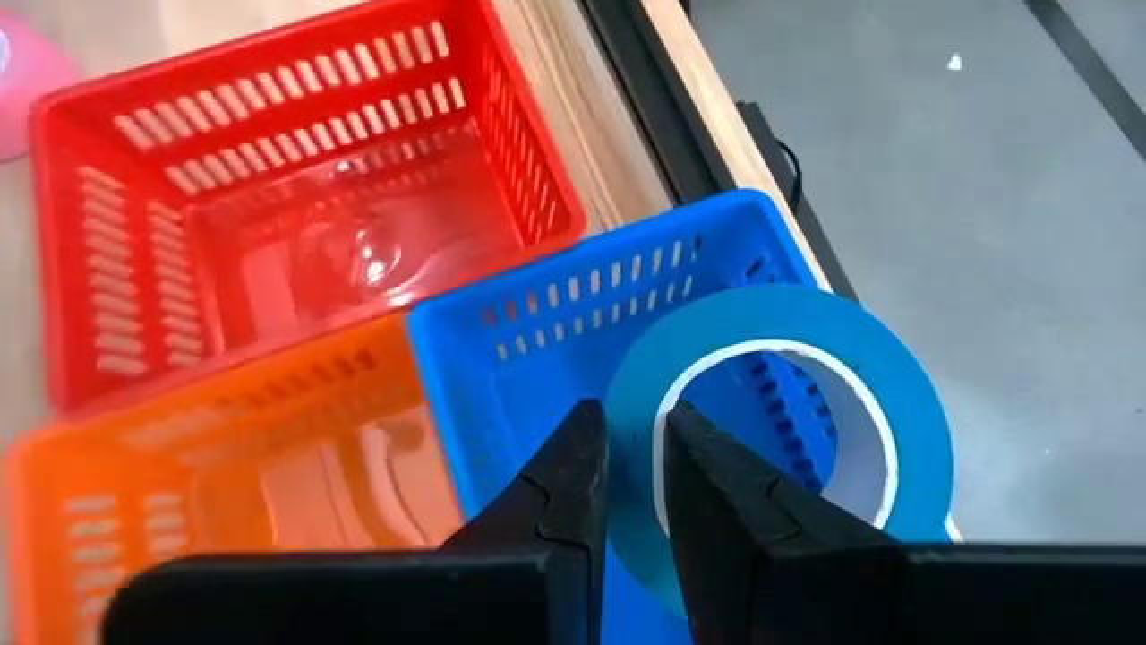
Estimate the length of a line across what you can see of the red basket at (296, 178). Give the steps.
Physical span ≈ 15.3 cm
Opposite edges: (44, 265), (529, 95)
Apparent span = √((529 − 44)² + (265 − 95)²) = 514 px
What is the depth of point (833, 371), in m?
0.099
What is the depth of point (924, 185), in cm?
117.7
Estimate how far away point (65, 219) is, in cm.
17.7
